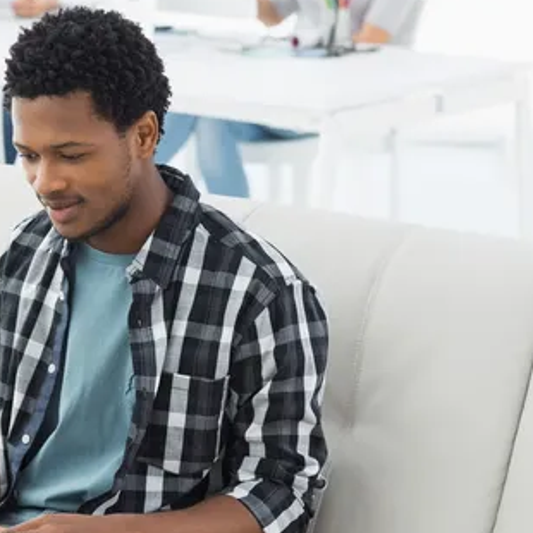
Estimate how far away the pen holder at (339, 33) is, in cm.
436.7
